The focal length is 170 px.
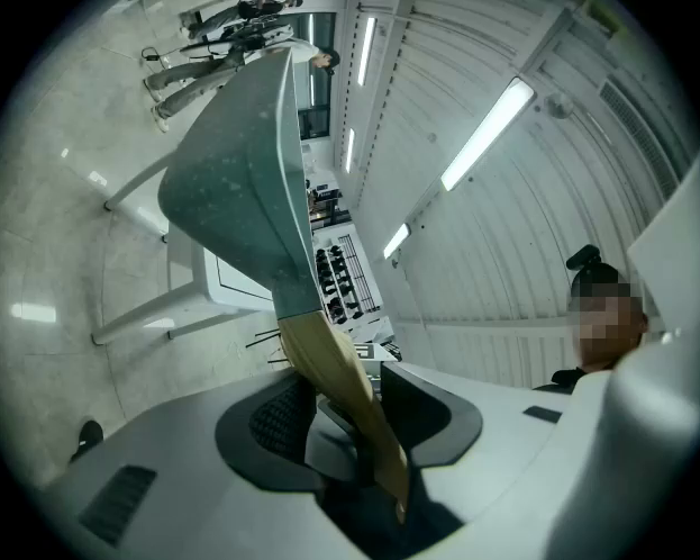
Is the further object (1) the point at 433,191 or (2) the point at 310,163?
(2) the point at 310,163

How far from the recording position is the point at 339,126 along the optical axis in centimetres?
374.9

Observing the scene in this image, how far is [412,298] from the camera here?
3705mm

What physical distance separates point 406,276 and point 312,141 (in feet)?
15.14

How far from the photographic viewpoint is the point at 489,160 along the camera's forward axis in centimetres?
123.7

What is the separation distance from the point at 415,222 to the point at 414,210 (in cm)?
36.9

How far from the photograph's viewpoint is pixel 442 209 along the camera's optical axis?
218.4cm

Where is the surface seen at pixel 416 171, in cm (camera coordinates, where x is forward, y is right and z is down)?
(237.4, 107.4, -176.5)

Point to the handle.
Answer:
(338, 385)

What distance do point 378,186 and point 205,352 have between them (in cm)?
428.3

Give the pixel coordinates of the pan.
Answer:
[243, 183]

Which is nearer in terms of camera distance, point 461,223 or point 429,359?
point 461,223

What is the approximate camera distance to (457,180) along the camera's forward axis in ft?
4.45

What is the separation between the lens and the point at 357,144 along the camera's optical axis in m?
3.43

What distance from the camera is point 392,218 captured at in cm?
358.6

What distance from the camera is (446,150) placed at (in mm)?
1675

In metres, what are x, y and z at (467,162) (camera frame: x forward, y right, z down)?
(1.154, 1.055, -1.055)

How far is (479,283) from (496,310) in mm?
414

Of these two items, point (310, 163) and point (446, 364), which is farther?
point (310, 163)
